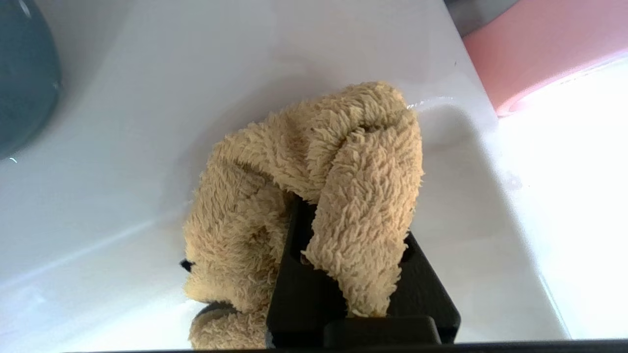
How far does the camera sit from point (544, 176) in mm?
199

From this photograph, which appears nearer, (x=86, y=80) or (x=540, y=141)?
(x=86, y=80)

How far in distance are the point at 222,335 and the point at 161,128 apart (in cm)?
8.4

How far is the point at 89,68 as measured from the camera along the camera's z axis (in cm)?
12.0

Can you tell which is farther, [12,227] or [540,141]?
[540,141]

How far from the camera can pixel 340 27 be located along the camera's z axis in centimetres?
13.3

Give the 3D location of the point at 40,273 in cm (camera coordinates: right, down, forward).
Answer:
(-11.0, 3.8, 12.5)

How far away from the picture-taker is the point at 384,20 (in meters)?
0.135

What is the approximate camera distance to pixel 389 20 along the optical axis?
0.135 meters

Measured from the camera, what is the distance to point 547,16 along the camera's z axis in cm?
12.3

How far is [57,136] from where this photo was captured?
0.120 meters

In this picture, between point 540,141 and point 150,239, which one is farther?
point 540,141

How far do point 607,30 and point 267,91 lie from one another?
122 mm

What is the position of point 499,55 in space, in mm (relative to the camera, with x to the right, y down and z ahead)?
(84, -56, 143)

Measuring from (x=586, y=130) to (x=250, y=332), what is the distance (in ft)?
0.778

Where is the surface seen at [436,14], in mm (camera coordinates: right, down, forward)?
(53, -71, 136)

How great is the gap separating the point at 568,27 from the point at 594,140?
13.0 centimetres

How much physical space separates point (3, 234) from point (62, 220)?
0.071 feet

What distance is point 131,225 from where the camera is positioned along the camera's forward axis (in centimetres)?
13.0

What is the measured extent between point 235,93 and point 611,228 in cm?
24.9

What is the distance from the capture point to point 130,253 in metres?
0.132
